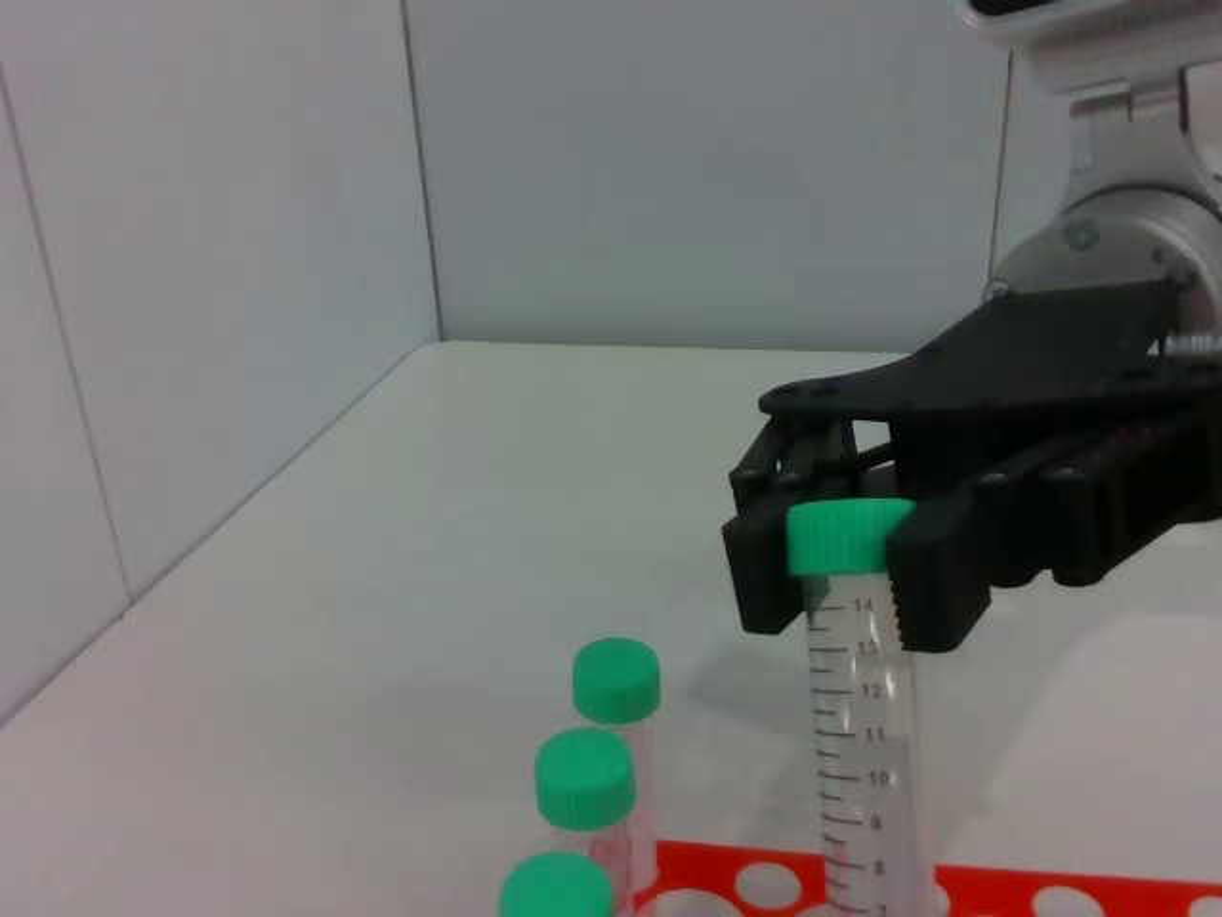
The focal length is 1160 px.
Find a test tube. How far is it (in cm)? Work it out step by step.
Pixel: (583, 765)
Edges: (548, 822), (627, 822)
Apparent size = 627 - 548 = 79 px
Actual size ~ 1.6 cm
Depth = focal length * actual size / apparent size = 1160 * 1.6 / 79 = 23.5 cm
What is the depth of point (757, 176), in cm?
75.0
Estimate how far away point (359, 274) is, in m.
0.711
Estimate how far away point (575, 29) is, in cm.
73.0
